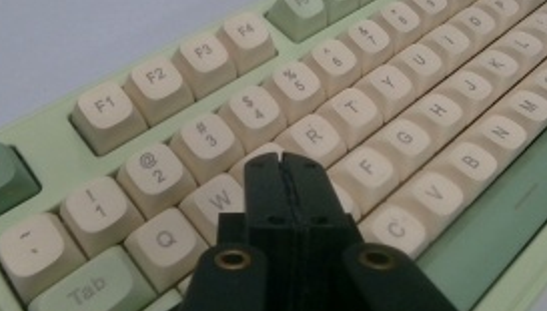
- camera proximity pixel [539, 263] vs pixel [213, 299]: pixel [213, 299]
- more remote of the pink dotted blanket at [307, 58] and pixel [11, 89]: can't see any pink dotted blanket
